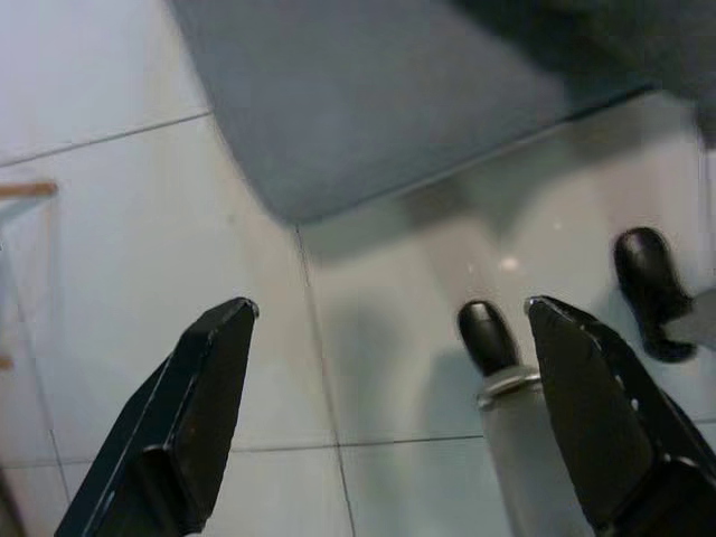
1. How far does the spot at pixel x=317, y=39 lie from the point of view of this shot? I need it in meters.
Its depth is about 0.288 m.
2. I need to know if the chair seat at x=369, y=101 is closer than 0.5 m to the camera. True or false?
True
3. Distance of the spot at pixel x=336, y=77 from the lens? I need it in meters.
Close to 0.289 m.
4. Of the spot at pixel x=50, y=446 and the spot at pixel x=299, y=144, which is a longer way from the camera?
It's the spot at pixel x=50, y=446.
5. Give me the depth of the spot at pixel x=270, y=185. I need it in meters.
Estimated at 0.306 m.
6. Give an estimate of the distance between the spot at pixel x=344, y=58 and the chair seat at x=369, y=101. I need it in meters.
Somewhere around 0.031 m.
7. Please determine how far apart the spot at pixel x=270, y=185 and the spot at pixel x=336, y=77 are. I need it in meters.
Straight line: 0.080 m.
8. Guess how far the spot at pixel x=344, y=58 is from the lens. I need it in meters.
The depth is 0.287 m.
